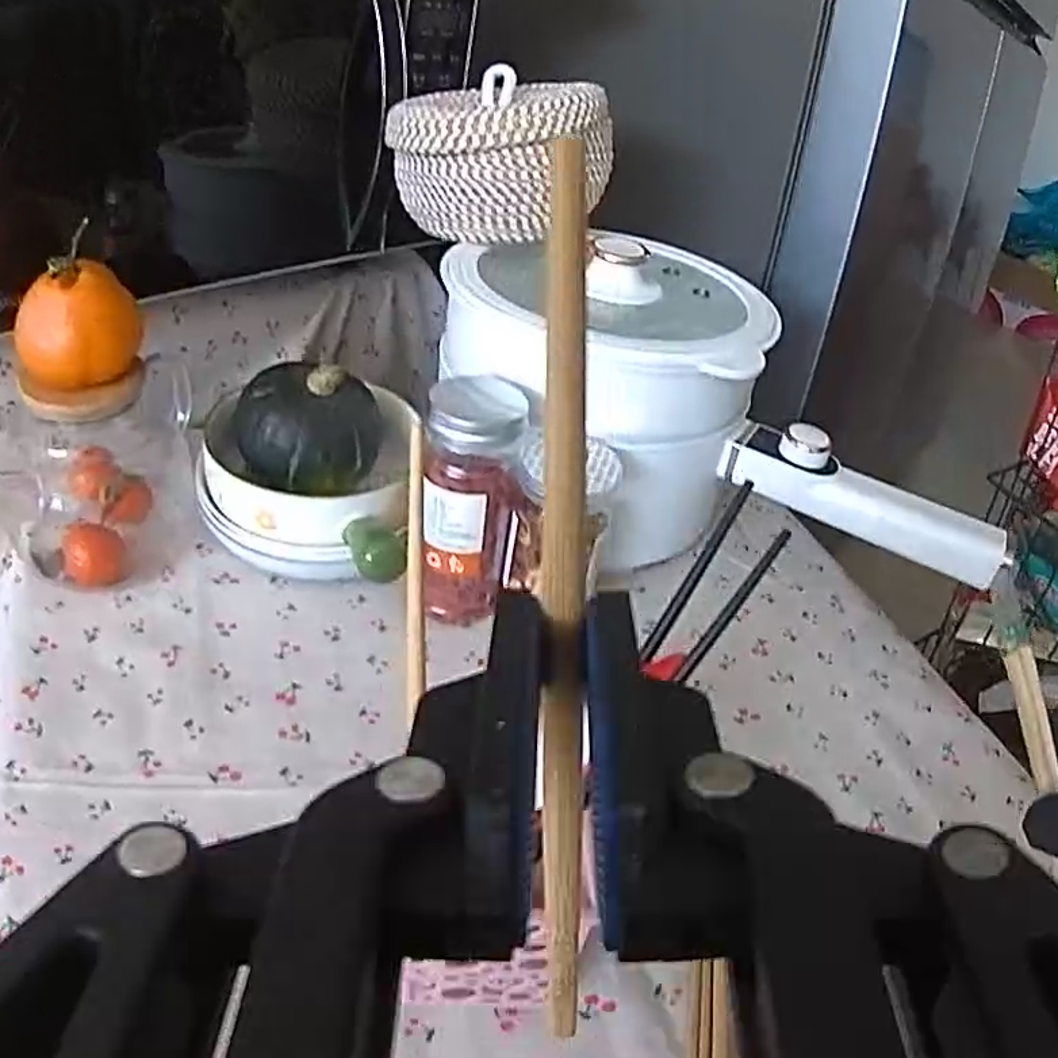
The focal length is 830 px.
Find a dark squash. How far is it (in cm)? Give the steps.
Location: (307, 425)
Edge pixels: (229, 419), (383, 437)
Size in pixels = sqrt((383 - 229)^2 + (437 - 419)^2) = 155 px
True size: about 10.1 cm
Distance from the camera = focal length * true size / size in pixels = 830 * 10.1 / 155 = 54.1 cm
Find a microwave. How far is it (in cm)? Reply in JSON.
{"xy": [179, 114], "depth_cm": 51.8}
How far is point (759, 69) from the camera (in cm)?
69.8
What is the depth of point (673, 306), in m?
0.552
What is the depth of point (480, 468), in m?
0.458
